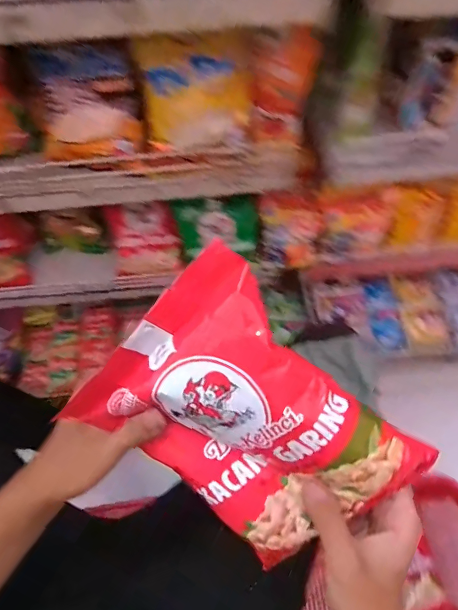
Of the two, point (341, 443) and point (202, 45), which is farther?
point (202, 45)

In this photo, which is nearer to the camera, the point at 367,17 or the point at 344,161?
the point at 367,17

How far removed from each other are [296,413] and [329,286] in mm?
619

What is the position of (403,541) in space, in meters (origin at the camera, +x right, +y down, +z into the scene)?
(0.117, 0.158, 0.275)

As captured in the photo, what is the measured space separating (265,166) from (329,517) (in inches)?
15.06

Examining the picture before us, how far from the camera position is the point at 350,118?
0.48 m

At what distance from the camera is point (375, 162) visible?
511mm

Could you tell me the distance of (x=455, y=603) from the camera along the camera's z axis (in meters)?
0.78

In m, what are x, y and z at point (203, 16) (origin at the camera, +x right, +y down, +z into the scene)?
(-0.021, -0.231, 0.328)

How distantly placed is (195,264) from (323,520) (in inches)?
7.58

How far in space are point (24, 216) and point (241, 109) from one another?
0.41 meters

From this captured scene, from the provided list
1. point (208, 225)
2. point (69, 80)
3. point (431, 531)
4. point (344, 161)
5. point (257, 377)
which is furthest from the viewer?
point (431, 531)

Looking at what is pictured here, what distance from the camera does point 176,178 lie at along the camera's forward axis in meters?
0.49

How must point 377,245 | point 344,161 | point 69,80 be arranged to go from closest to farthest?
point 69,80 < point 344,161 < point 377,245

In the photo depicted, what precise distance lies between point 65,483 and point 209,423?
0.12 meters

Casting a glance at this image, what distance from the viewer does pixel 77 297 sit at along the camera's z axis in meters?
0.73

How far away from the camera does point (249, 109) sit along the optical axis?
45.8 cm

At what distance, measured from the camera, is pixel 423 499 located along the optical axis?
31.24 inches

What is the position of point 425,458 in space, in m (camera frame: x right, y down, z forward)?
(0.132, 0.103, 0.275)

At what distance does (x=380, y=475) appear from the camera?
263 millimetres

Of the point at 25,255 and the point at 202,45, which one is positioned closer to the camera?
the point at 202,45

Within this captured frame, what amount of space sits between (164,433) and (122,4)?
0.32 meters

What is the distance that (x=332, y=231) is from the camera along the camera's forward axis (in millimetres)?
633
